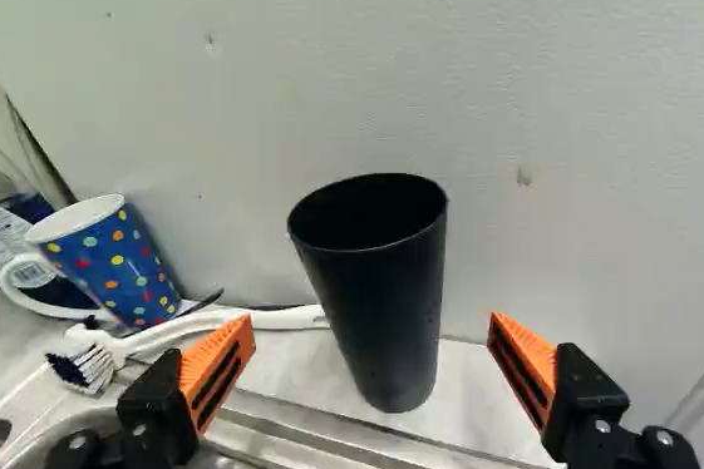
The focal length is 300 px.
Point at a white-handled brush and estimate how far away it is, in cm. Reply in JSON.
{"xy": [87, 358], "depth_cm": 27.5}
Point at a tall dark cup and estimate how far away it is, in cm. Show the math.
Pixel: (369, 232)
Edge pixels: (357, 387), (370, 174)
Size in the image = sqrt((370 - 357)^2 + (387 - 174)^2) = 213 px
True size: about 15.9 cm
Distance from the camera = focal length * true size / size in the image = 300 * 15.9 / 213 = 22.4 cm
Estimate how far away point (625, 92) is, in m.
0.146
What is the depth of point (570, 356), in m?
0.125
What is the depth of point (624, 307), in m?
0.212
